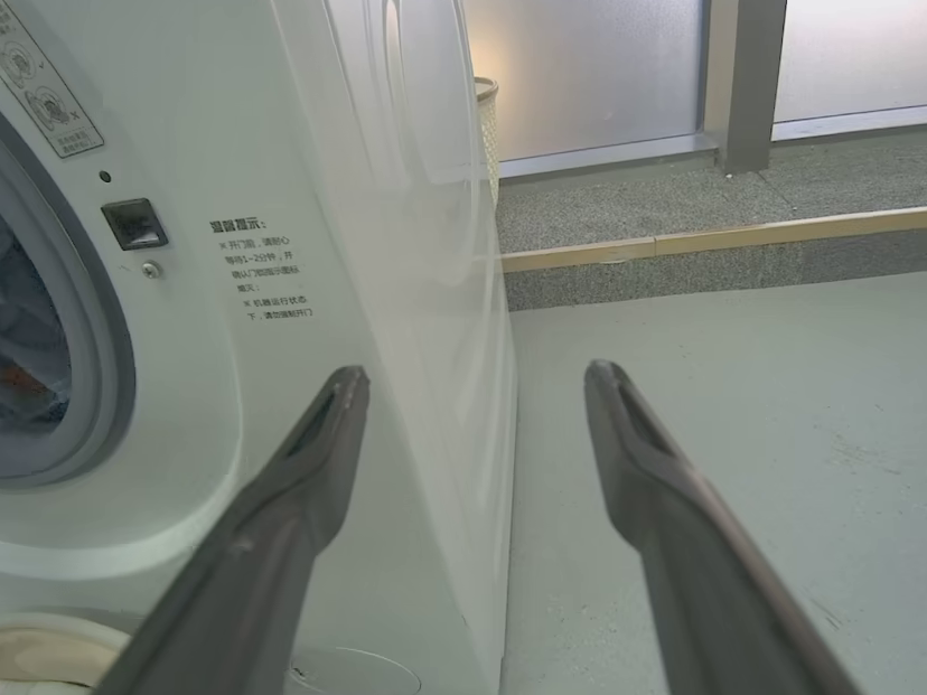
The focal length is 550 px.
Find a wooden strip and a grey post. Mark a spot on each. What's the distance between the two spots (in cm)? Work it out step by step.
Wooden strip: at (883, 219), depth ≈ 85.2 cm
Grey post: at (749, 24), depth ≈ 91.2 cm
Gap across the image ≈ 38.7 cm
Depth gap = 91.2 - 85.2 = 6.0 cm
Distance = √(gap across the image² + depth gap²) = √(38.7² + 6.0²) = 39.2 cm
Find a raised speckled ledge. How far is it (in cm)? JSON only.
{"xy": [636, 199], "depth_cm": 102.1}
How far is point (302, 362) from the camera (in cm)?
24.6
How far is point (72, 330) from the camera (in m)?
0.272
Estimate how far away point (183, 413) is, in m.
0.302
